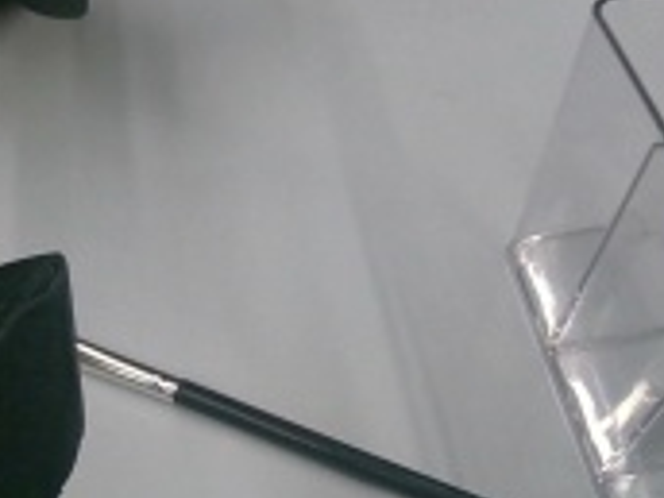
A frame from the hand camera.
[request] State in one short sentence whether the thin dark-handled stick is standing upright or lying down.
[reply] It is lying down on the surface.
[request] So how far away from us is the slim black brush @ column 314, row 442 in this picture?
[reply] approx. 23.5 centimeters
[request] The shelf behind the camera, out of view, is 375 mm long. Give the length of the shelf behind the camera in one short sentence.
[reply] The shelf behind the camera is 375 mm long.
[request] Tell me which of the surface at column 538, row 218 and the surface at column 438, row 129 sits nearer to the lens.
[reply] the surface at column 538, row 218
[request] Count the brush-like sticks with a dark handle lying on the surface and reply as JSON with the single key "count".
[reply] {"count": 1}
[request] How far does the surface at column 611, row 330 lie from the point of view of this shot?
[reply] approx. 21.5 centimeters
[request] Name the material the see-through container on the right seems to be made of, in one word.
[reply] Plastic
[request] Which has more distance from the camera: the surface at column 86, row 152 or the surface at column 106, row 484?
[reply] the surface at column 86, row 152
